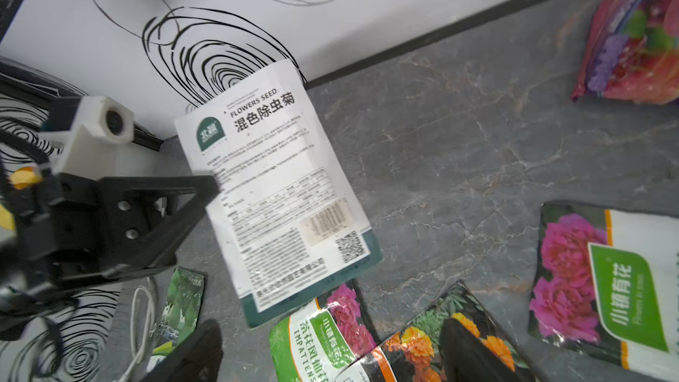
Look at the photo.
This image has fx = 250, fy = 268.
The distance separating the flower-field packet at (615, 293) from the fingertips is 23 centimetres.
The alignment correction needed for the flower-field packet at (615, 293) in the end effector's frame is 21 centimetres right and 6 centimetres down.
